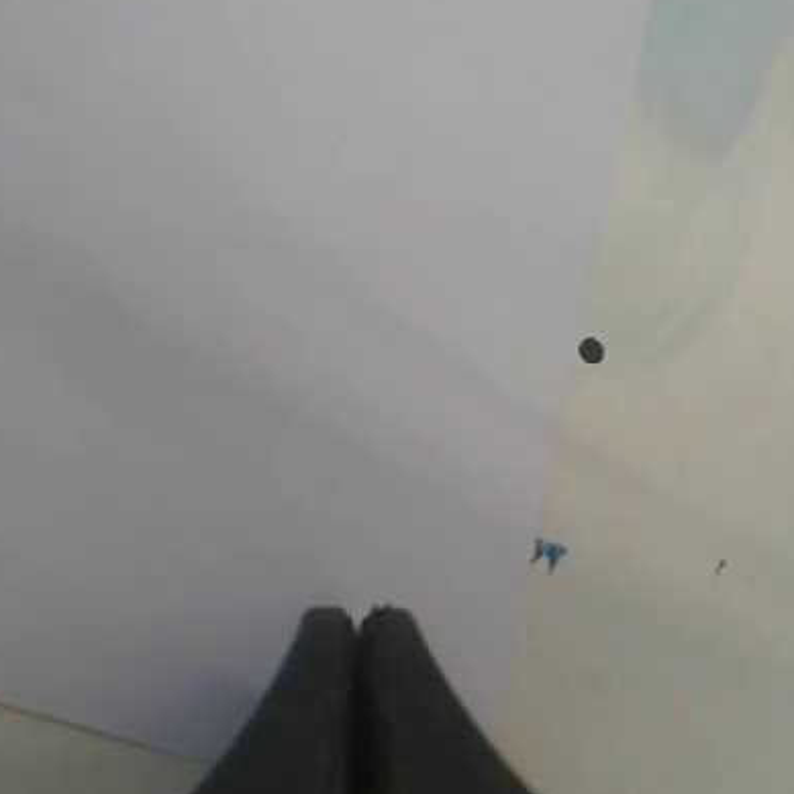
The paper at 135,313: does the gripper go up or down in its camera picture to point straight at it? up
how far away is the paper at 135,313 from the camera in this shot approx. 13.0 centimeters
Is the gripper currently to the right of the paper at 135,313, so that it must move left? yep
